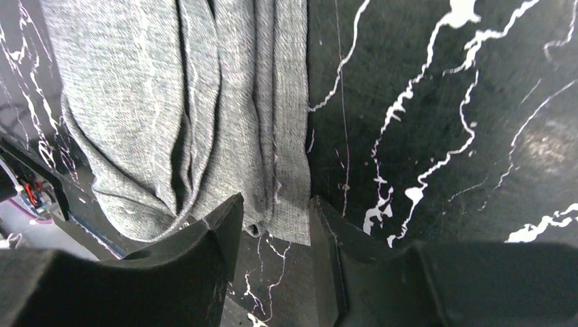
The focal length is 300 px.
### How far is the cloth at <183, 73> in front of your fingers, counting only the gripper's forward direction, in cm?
Estimated 5.0 centimeters.

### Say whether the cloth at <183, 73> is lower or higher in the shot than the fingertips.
The cloth at <183, 73> is higher in the shot.

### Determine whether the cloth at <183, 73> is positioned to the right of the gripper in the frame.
no

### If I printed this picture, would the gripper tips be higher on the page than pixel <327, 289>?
Yes.

